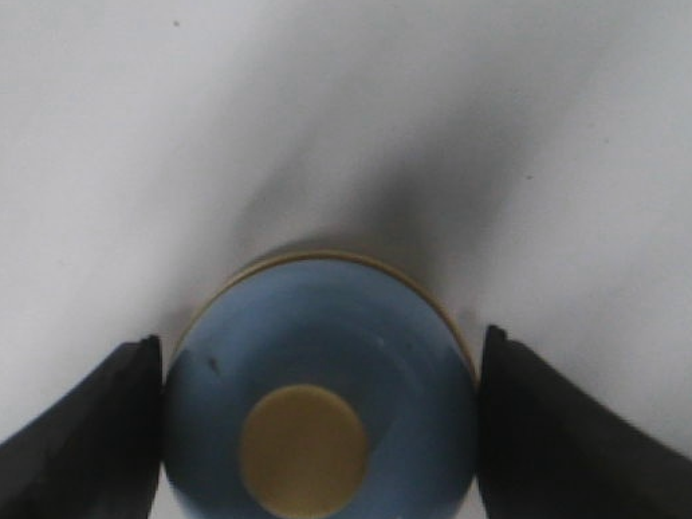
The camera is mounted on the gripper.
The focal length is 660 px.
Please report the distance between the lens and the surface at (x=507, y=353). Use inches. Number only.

4.2

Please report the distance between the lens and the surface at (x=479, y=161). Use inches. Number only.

5.5

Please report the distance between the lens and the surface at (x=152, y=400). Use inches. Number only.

4.3

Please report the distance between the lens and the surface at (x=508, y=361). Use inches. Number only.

4.1

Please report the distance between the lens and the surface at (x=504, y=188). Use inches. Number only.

5.5

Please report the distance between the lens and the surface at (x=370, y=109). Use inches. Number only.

5.6

